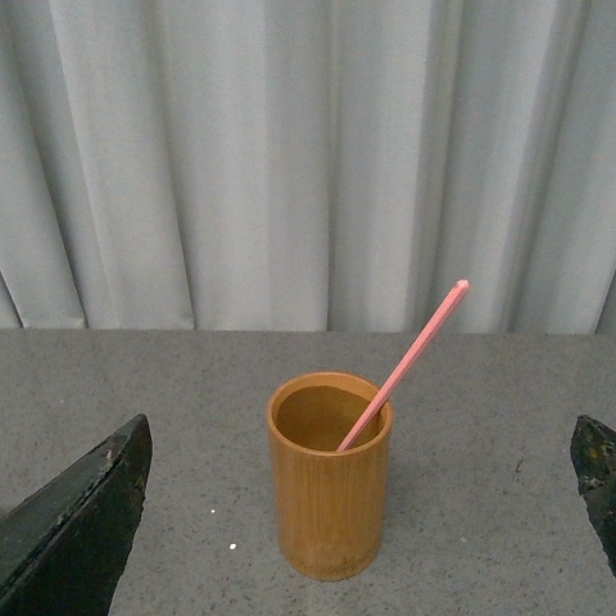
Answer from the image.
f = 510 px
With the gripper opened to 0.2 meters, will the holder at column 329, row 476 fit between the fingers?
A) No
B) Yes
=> B
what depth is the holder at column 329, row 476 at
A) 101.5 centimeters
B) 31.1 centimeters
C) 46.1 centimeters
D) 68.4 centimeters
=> B
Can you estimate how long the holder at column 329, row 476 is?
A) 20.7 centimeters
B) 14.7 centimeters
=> B
